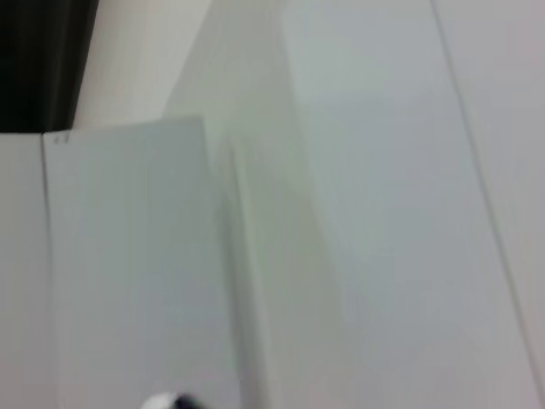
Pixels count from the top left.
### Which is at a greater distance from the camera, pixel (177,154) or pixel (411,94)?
pixel (177,154)

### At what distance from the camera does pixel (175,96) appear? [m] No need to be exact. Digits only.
1.7

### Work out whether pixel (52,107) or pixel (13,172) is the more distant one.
pixel (52,107)

